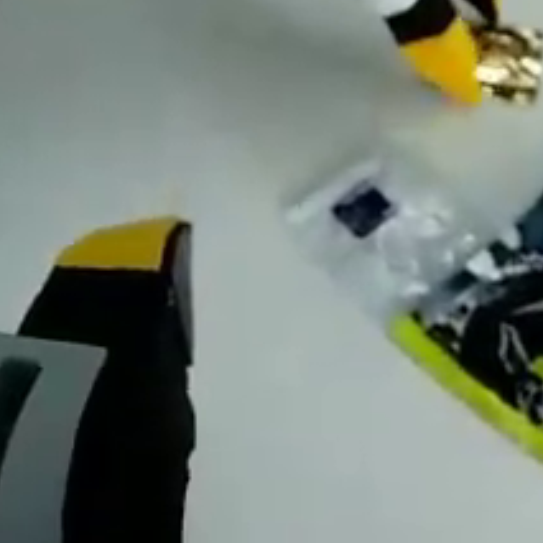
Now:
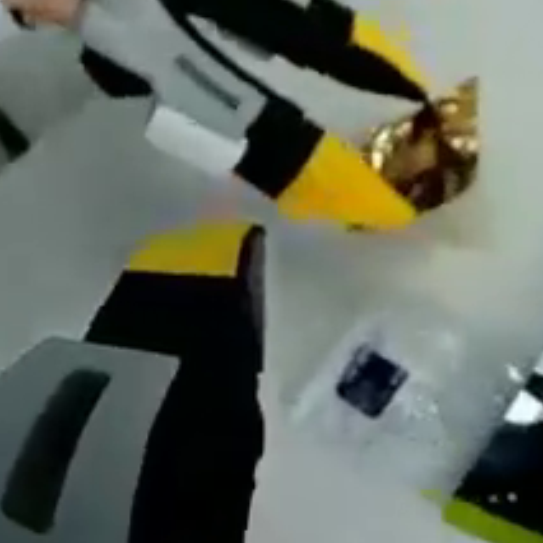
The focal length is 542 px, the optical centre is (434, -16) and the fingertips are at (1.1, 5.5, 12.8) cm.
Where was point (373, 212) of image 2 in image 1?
[454, 82]
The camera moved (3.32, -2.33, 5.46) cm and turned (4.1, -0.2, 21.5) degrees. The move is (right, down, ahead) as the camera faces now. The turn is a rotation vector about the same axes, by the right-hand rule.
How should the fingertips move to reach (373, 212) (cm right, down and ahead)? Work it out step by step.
In image 1: (454, 82)
Lens distortion: too large to triangulate
Estimated depth ≈ 17.4 cm
Right of the camera ≈ -2.1 cm
Down from the camera ≈ 7.8 cm
From the fingertips = (right, down, depth) - fingertips = (-2.1, 7.8, 17.4) - (1.1, 5.5, 12.8) = (-3.2, 2.3, 4.6) cm
Between the fingers? no
